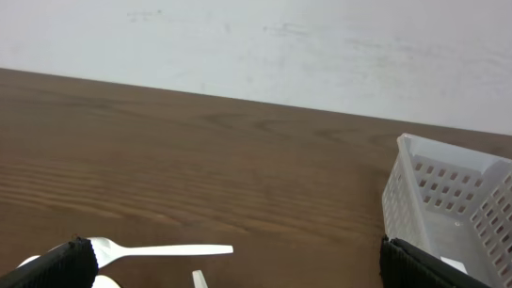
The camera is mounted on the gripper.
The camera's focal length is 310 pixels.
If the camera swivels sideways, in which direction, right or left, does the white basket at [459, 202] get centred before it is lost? right
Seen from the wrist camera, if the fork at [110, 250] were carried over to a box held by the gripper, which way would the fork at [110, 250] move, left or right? right
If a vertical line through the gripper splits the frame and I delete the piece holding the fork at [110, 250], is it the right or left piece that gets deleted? left
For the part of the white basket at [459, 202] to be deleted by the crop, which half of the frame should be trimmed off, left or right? right
